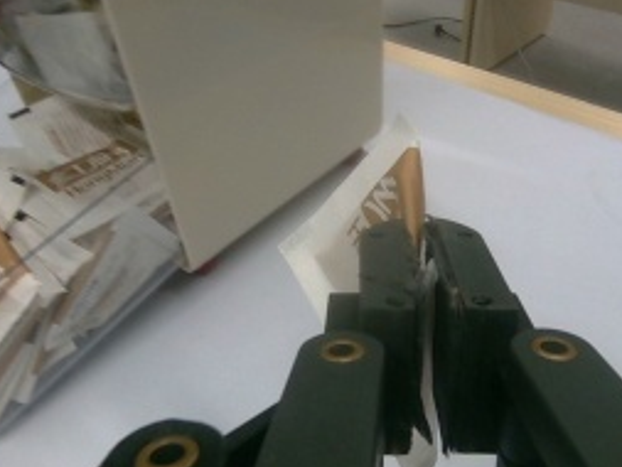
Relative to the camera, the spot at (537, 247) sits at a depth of 27.7 centimetres.
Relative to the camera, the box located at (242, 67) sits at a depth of 23.0 centimetres.
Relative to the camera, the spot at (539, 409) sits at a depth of 5.9 centimetres.
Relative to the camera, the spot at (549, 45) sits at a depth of 187.7 centimetres.
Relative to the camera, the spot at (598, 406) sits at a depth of 5.7 centimetres.
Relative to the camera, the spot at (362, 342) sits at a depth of 7.2 centimetres.
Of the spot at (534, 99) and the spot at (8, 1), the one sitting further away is the spot at (534, 99).
